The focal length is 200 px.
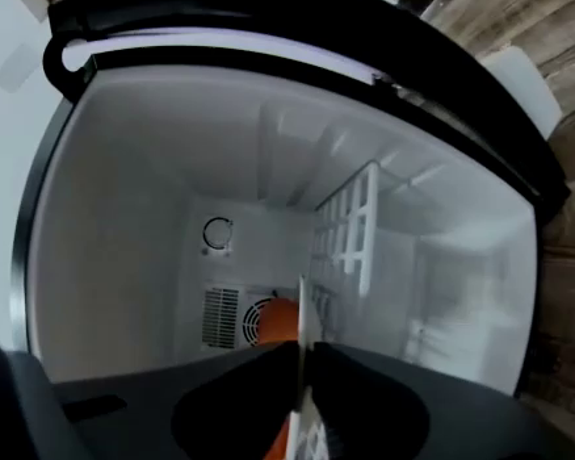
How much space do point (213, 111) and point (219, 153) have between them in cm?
5.3

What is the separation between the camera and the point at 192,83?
0.097 meters

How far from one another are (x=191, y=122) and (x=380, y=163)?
14.8 centimetres

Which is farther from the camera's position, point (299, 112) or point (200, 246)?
point (200, 246)

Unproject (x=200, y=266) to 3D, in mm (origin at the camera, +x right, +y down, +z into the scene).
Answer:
(-128, 52, 278)

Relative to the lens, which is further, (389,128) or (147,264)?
(147,264)

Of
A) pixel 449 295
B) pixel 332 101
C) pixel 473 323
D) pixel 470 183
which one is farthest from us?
pixel 449 295

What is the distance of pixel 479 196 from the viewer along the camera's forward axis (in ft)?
0.477

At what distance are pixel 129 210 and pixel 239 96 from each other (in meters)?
0.161

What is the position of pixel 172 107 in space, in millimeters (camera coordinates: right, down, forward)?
(-79, -83, 115)

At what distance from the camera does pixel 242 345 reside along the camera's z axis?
26.3 cm

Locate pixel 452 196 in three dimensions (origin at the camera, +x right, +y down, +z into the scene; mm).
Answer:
(164, -36, 160)

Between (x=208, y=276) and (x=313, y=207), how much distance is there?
180 mm

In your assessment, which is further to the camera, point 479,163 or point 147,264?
point 147,264

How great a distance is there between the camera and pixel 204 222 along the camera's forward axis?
0.286 metres

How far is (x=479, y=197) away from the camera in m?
0.147

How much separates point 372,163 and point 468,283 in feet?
0.720

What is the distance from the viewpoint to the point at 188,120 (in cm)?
12.7

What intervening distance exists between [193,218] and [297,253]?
0.163m

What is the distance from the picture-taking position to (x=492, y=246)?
0.568 ft

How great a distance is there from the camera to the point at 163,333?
0.241m

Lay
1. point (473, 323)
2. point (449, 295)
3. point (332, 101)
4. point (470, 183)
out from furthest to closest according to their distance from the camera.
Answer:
point (449, 295) > point (473, 323) > point (470, 183) > point (332, 101)

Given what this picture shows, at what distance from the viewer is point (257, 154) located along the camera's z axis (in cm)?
16.3
